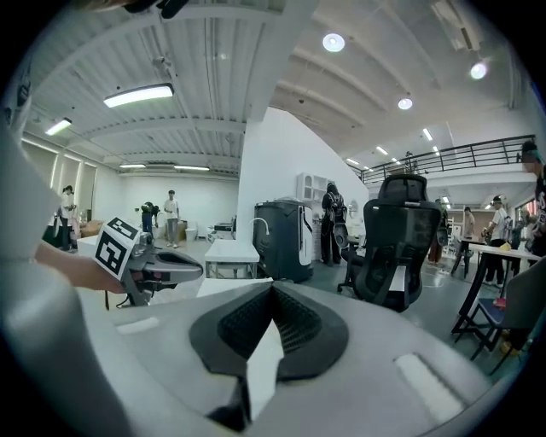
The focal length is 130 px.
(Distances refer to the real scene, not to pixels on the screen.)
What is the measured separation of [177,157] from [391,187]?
4713mm

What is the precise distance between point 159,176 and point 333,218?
5.920m

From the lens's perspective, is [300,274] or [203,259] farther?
[203,259]

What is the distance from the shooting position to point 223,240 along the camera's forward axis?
1633 mm

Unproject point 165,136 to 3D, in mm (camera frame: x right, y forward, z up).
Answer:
(-2538, 2202, 1961)

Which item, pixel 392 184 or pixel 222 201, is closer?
pixel 392 184

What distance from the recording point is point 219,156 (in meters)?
3.486

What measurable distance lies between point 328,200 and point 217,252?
1980 millimetres

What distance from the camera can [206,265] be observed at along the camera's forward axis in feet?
3.171

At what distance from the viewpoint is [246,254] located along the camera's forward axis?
112.6cm

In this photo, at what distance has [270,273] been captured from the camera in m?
1.427

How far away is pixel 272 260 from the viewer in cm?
142.8

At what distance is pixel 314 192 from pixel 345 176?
143.0 centimetres

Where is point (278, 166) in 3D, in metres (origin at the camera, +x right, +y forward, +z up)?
(0.112, 2.638, 1.115)

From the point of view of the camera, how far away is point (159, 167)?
363.9cm

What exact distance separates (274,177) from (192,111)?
6.517 ft

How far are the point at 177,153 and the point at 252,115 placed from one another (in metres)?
3.056

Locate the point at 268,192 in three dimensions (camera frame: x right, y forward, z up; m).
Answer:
(-0.102, 2.578, 0.538)

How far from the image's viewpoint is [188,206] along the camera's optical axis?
439.6 cm

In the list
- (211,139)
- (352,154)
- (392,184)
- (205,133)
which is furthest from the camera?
(352,154)

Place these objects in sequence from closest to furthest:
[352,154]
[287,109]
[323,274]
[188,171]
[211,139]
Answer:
[323,274] → [211,139] → [188,171] → [287,109] → [352,154]

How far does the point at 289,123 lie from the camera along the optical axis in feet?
9.020

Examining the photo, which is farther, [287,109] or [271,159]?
[287,109]
